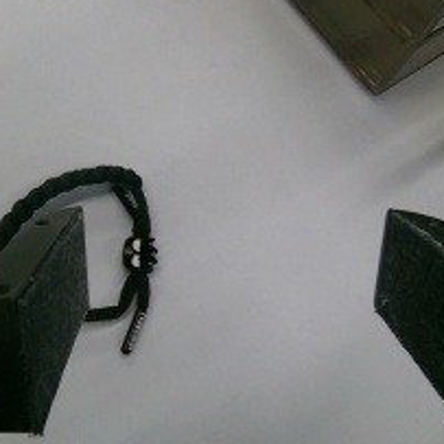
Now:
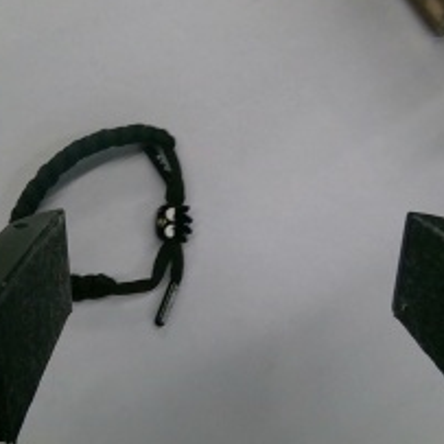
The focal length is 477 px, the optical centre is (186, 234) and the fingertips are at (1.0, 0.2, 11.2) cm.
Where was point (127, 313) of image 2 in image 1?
[96, 342]
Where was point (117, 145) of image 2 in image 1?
[87, 184]
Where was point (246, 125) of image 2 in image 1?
[207, 169]
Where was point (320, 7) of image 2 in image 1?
[270, 71]
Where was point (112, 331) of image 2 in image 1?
[81, 359]
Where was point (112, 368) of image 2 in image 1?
[79, 397]
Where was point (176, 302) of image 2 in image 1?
[142, 330]
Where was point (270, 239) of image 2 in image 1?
[231, 270]
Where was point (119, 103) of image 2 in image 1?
[90, 150]
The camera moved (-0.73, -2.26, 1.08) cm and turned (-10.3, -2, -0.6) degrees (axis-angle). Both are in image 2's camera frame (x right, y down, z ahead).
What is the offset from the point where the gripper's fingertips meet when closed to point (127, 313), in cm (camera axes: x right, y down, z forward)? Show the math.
Same point in image 1: (96, 342)
Lens distortion: small
Corrected for the turn = (96, 342) rotated by (10.3, 2, 0.6) degrees = (114, 253)
Shift in y = 253 - 313 = -60 px
Pixels from centre = 253 - 234 = 19 px
Depth = (focal length · move down - pixels from centre · move ahead) / shift = (477 · (-2.26) - 19 · 1.08) / (-60) = (-1078.02 - 20.52) / (-60) = -1098.54 / (-60) = 18.3 cm
Right of the camera = (x - centre x) · depth / focal length = (127 - 186) · 18.3 / 477 = -2.3 cm
Down from the camera = (y - centre y) · depth / focal length = (313 - 234) · 18.3 / 477 = 3.0 cm
Offset = (right, down, depth) - fingertips = (-2.3, 3.0, 18.3) - (1.0, 0.2, 11.2) = (-3.3, 2.8, 7.1) cm
Between the fingers? no
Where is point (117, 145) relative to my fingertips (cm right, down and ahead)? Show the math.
Same point in image 1: (87, 184)
Lens distortion: small
Corrected for the turn = (87, 184) rotated by (10.3, 2, 0.6) degrees = (102, 94)
Shift in y = 94 - 145 = -51 px
Pixels from centre = 94 - 234 = -140 px
Depth = (focal length · move down - pixels from centre · move ahead) / shift = (477 · (-2.26) - (-140) · 1.08) / (-51) = (-1078.02 - (-151.2)) / (-51) = -926.82 / (-51) = 18.2 cm
Right of the camera = (x - centre x) · depth / focal length = (117 - 186) · 18.2 / 477 = -2.6 cm
Down from the camera = (y - centre y) · depth / focal length = (145 - 234) · 18.2 / 477 = -3.4 cm
Offset = (right, down, depth) - fingertips = (-2.6, -3.4, 18.2) - (1.0, 0.2, 11.2) = (-3.6, -3.6, 7.0) cm
Between the fingers? no
